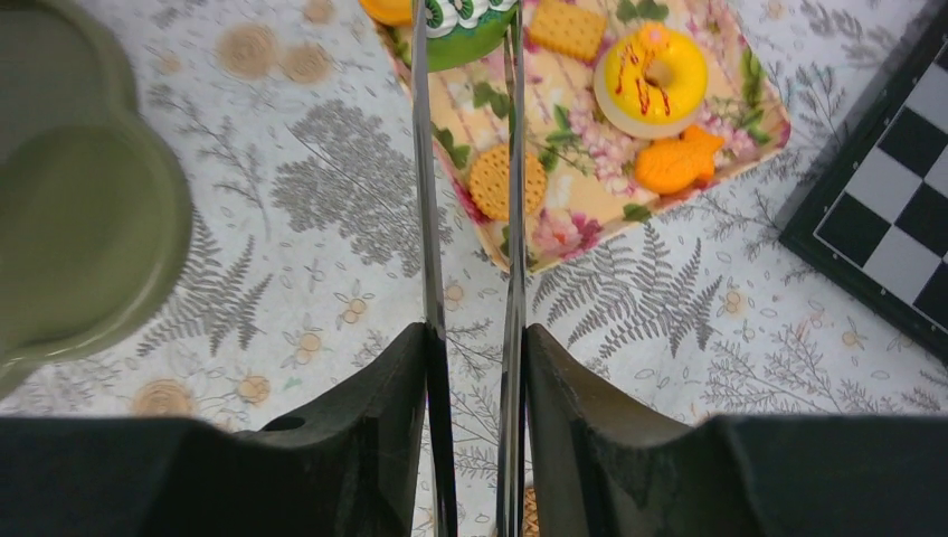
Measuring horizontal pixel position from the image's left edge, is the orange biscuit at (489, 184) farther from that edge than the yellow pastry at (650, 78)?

No

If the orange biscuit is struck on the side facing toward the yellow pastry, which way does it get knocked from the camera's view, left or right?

Left

